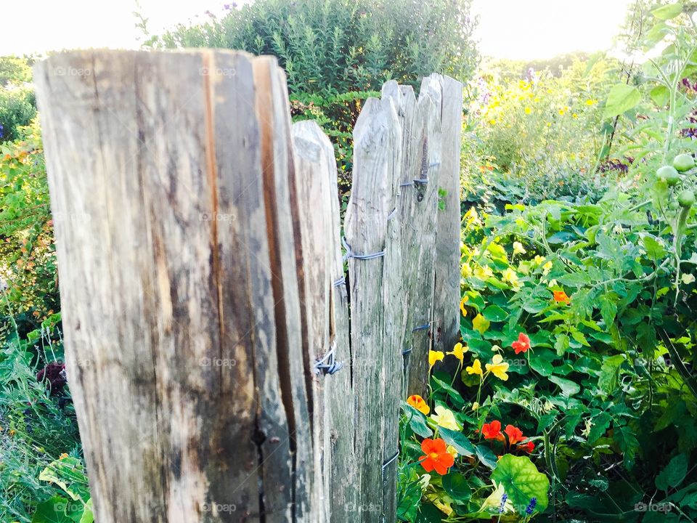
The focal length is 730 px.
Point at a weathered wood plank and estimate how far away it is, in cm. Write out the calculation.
Location: (449, 218)
Endpoints: (444, 349), (451, 78)
Size in the image = sqrt((451 - 444)**2 + (349 - 78)**2) = 271 px
Physical size ~ 75.0 cm
Distance = focal length * physical size / size in the image = 730 * 75.0 / 271 = 202.0 cm
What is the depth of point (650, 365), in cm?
147.1
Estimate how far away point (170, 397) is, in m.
0.950
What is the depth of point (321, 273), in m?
1.031
